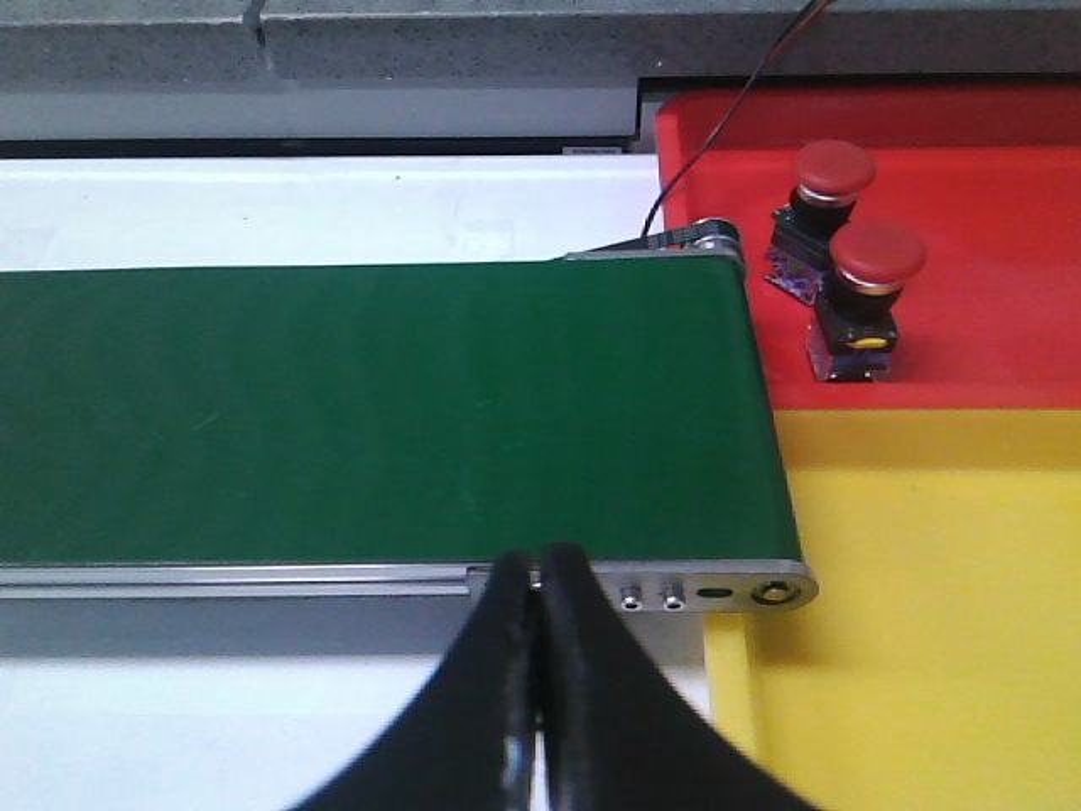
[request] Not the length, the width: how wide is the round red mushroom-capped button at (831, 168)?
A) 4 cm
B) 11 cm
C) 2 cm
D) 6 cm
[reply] A)
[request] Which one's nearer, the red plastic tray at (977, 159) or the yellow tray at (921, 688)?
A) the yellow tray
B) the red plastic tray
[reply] A)
